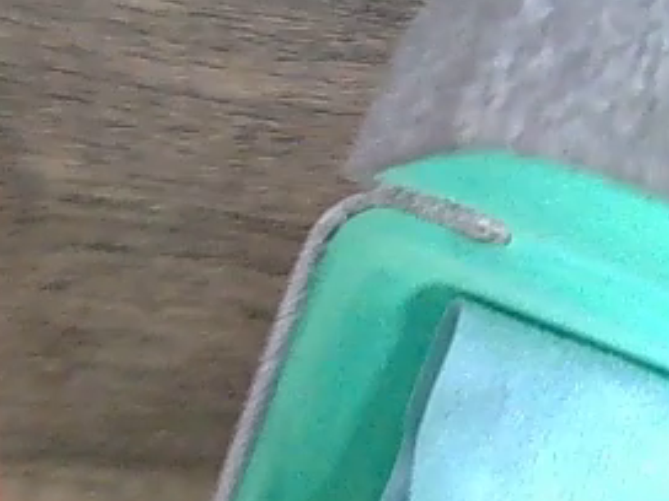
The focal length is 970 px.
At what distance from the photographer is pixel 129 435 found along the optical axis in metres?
0.120

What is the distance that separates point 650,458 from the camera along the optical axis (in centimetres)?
12.1

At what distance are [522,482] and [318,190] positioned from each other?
45 mm

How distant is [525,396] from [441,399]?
11 mm

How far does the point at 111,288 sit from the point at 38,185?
0.016 m

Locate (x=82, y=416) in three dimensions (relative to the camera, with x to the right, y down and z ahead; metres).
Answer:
(-0.032, 0.021, 0.120)

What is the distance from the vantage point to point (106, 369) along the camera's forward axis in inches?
4.75

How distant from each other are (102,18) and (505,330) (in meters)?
0.064

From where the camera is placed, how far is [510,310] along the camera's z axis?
120 mm

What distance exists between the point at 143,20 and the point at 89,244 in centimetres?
2.9

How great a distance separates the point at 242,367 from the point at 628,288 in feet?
0.156

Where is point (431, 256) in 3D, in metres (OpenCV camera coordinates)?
(0.011, 0.001, 0.114)

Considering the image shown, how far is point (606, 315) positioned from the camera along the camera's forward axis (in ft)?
0.391

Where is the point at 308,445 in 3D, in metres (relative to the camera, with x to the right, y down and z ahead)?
(-0.003, 0.023, 0.114)

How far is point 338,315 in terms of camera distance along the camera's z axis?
112mm

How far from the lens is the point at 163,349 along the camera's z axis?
12.2 centimetres

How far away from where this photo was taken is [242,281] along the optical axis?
0.124m

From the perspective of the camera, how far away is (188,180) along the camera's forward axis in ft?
0.406
